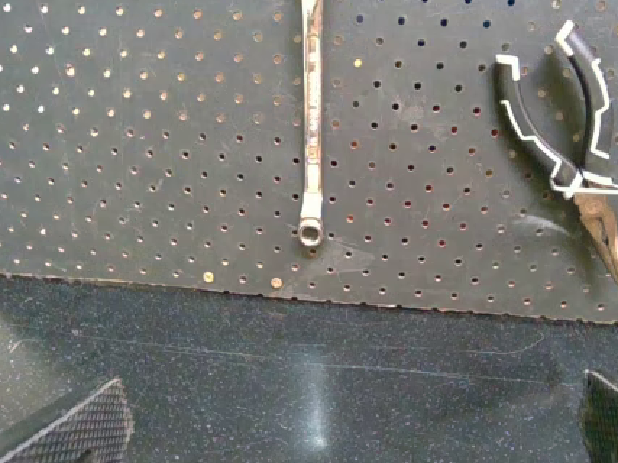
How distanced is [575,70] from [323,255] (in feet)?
0.655

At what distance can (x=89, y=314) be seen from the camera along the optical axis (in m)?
0.349

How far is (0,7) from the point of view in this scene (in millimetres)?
325

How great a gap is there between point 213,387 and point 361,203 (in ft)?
0.501

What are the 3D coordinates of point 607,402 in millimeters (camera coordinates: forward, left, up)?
(82, -55, -32)

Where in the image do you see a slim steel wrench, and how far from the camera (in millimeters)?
[310,113], 303 millimeters

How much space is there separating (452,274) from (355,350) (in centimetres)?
8.9

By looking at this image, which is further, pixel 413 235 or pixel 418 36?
pixel 413 235

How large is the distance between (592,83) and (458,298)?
166 millimetres

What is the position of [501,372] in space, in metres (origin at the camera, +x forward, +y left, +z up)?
(0.292, -0.124, -0.091)

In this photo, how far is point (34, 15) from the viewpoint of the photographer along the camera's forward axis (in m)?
0.323

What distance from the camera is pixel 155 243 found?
1.190 ft

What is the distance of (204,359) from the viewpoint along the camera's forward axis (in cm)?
31.0

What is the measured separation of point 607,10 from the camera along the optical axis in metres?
0.263

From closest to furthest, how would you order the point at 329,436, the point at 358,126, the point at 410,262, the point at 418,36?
the point at 329,436 → the point at 418,36 → the point at 358,126 → the point at 410,262

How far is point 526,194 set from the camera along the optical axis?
11.99 inches

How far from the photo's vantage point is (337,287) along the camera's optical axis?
0.349 metres

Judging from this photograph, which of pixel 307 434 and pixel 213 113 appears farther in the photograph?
pixel 213 113
